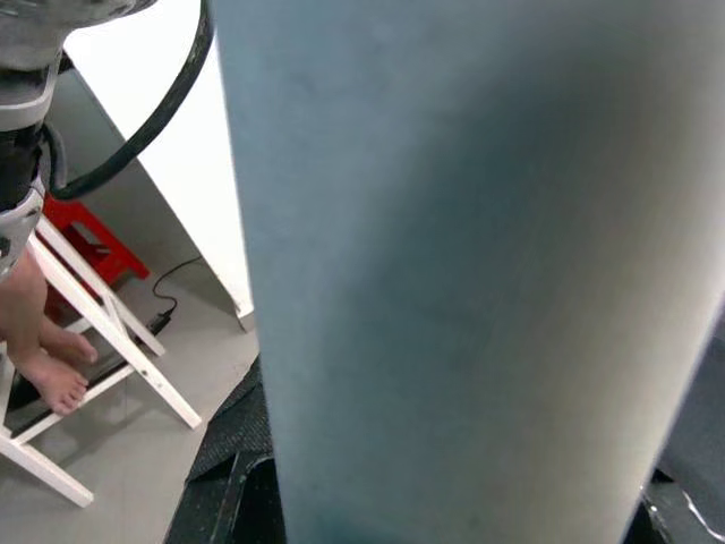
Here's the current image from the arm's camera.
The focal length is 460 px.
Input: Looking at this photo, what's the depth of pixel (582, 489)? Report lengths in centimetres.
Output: 6.4
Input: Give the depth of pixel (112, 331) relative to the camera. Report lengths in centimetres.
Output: 95.4
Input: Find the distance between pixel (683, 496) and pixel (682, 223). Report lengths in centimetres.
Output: 4.3
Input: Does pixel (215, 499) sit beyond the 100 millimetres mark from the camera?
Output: no
